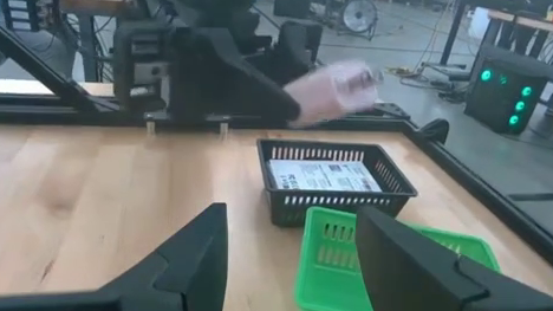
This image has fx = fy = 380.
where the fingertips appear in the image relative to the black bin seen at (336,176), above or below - below
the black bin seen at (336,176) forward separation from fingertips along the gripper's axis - 12 in
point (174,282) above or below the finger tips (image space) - below
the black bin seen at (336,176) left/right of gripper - right
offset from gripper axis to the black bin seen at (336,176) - right 3 in, down 4 in
